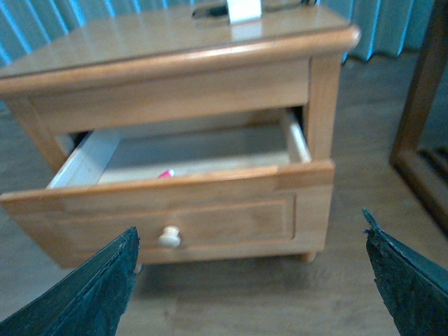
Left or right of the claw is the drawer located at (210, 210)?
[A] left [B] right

[A] left

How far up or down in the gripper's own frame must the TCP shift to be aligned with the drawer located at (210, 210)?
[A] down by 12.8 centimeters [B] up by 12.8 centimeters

[A] down by 12.8 centimeters

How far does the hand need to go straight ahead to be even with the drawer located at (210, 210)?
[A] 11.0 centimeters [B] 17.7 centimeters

[B] 17.7 centimeters

